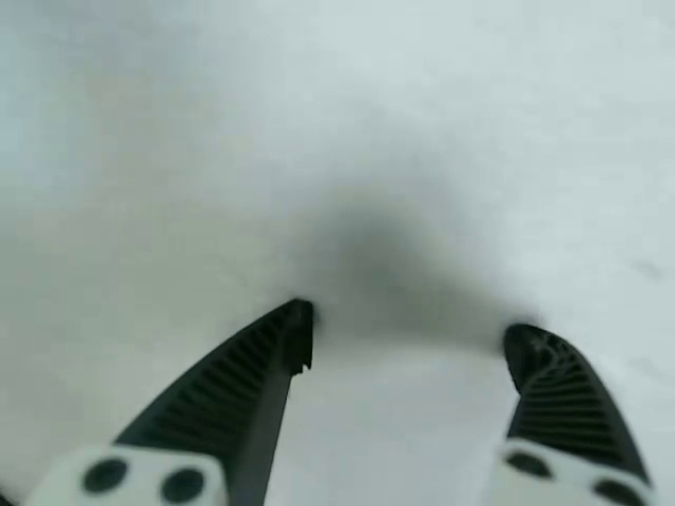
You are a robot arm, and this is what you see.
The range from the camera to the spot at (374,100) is 10.5 cm.
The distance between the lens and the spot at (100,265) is 13.9 cm.
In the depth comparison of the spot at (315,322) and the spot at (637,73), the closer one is the spot at (637,73).
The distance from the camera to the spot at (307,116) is 10.9 cm.
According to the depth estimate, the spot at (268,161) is 11.6 cm from the camera.
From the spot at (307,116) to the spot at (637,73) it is 7.0 cm.
